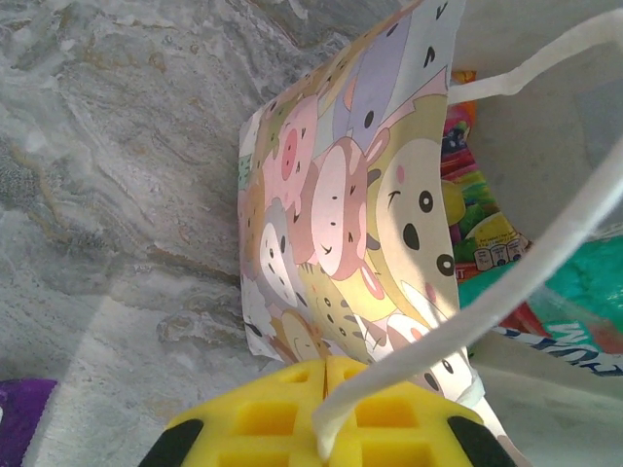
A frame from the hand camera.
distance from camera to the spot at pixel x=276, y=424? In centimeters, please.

Its depth is about 7.1 cm.

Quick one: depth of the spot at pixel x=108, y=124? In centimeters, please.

About 28.5 cm from the camera.

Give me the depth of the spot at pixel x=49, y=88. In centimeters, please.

Looks like 26.6 cm.

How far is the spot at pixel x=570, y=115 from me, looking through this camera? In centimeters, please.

Approximately 17.9 cm.

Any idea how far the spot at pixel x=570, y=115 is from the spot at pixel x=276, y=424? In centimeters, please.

The distance is about 19.1 cm.

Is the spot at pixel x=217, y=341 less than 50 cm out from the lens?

Yes

